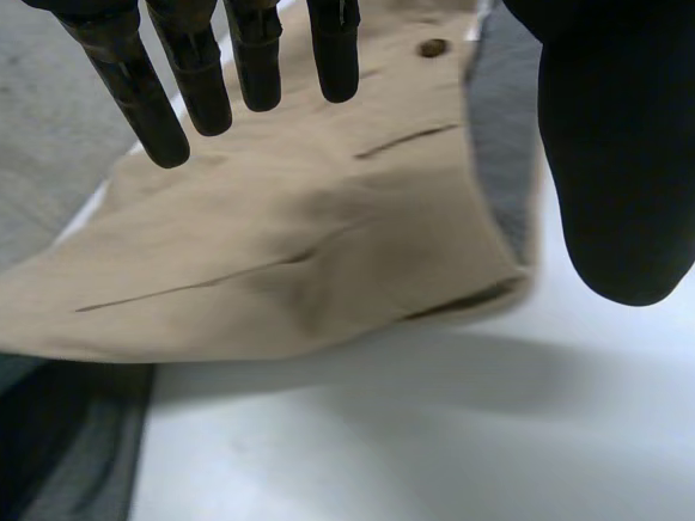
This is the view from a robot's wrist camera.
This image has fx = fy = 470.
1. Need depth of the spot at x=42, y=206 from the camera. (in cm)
59.5 cm
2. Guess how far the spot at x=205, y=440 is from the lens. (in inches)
8.3 in
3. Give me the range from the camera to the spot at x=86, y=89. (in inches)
24.9 in
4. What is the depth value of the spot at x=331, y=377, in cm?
19.8 cm
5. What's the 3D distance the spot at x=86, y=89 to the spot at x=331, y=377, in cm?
62.6 cm
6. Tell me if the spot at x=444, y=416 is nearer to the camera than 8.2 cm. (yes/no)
no
